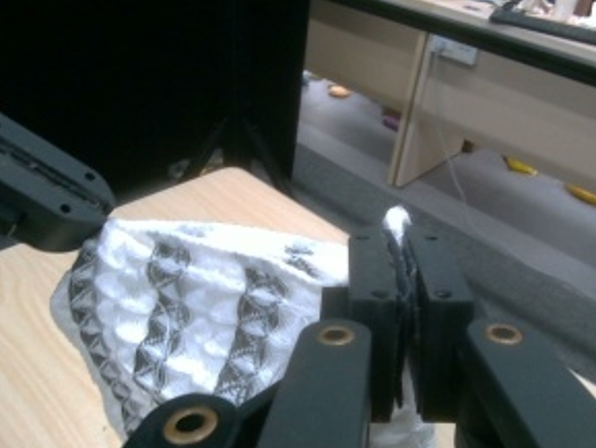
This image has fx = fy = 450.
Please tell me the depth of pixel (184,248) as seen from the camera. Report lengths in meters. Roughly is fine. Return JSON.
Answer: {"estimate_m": 0.11}
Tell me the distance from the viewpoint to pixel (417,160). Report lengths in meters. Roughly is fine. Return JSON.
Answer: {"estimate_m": 1.93}
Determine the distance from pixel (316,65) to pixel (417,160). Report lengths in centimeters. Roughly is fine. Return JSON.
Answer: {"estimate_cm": 63}
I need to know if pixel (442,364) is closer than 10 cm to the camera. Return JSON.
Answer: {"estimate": true}
